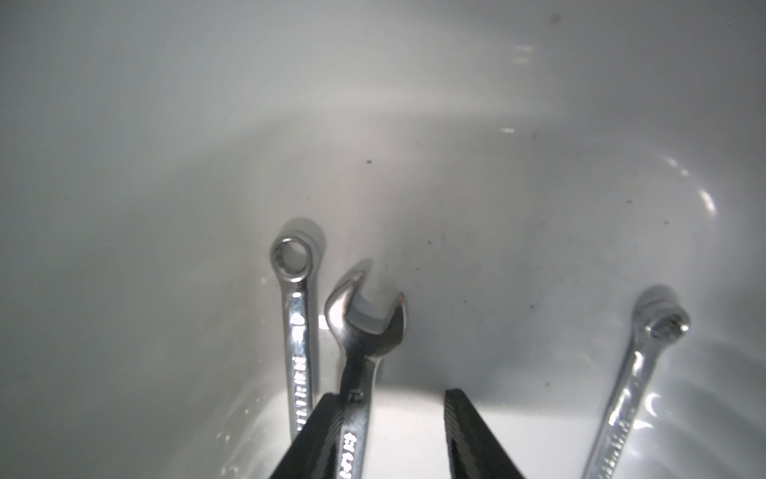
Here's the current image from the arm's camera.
### Tell me the horizontal and vertical moves to align the end effector with the open-ended wrench seen at (364, 345). Give it in cm.
0.8 to the left; 2.0 up

